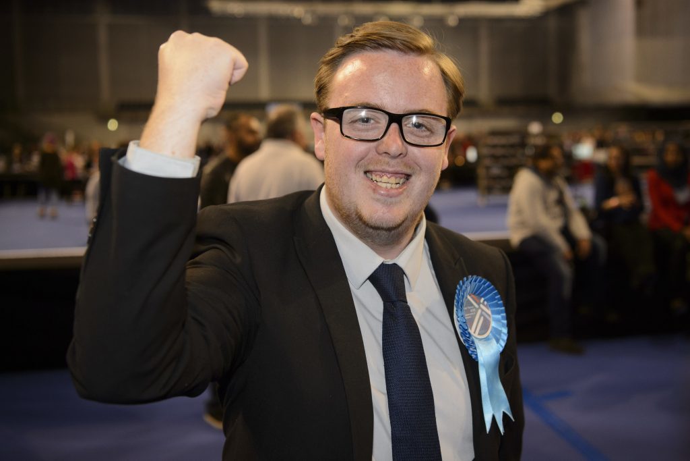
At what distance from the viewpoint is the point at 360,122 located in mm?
1187

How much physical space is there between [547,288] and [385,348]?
4.17 meters

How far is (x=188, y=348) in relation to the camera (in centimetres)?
88

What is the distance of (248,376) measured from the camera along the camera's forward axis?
1.10m

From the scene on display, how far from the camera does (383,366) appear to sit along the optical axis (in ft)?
3.86

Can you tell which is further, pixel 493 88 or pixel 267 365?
pixel 493 88

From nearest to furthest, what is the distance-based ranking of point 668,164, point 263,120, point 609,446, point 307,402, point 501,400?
point 307,402 → point 501,400 → point 609,446 → point 668,164 → point 263,120

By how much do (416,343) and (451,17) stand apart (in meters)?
22.1

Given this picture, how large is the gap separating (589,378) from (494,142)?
10370 millimetres

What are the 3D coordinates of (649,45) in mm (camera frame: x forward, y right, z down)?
(16969, 8203, -4978)

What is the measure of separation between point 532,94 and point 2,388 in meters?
22.5

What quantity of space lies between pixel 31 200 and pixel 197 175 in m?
16.7

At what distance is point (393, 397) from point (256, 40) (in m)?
21.9

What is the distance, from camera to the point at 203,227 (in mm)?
1168

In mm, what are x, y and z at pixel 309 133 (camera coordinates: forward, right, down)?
(21766, -1223, -3356)

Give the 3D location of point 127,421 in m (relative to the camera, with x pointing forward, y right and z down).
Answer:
(3.64, -1.26, 1.10)

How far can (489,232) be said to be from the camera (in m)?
9.47

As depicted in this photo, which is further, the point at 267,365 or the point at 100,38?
the point at 100,38

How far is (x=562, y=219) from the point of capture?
4.84 m

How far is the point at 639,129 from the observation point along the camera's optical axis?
14844 millimetres

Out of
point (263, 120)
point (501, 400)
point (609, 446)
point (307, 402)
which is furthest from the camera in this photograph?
point (263, 120)

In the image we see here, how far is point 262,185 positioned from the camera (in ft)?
10.9

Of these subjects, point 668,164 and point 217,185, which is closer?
point 217,185
